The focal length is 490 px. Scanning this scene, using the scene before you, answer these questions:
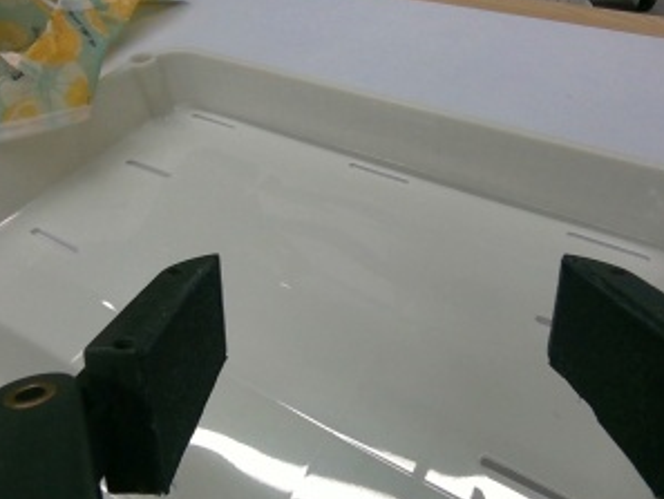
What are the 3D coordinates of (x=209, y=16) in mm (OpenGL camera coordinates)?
(-107, 203, -427)

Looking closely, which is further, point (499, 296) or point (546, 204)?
point (546, 204)

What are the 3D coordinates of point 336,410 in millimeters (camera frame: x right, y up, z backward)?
(2, -56, -169)

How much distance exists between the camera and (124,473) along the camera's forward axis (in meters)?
0.07

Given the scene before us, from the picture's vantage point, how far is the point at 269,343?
191mm

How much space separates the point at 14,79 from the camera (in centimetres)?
23.1

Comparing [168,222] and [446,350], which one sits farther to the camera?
[168,222]

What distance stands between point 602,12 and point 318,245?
38.7 centimetres

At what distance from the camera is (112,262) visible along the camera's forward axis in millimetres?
226

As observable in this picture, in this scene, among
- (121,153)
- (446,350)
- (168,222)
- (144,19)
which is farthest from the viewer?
(144,19)

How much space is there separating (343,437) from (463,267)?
0.296ft

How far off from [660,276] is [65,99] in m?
0.29

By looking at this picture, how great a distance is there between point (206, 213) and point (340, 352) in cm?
10.6

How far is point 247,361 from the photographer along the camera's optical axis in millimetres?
186

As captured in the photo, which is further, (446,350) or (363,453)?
(446,350)

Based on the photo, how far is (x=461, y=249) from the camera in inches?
8.53

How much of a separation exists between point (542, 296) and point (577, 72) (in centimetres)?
20.2

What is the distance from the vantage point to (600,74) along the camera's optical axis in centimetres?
31.6

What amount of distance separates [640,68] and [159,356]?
36.6cm

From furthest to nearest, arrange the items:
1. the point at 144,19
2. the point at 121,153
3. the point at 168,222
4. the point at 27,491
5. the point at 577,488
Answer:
the point at 144,19
the point at 121,153
the point at 168,222
the point at 577,488
the point at 27,491

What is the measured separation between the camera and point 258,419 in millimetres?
169

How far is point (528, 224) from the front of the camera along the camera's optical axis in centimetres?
22.4

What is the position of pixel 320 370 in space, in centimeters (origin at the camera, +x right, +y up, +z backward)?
(-0.4, -4.5, -18.1)
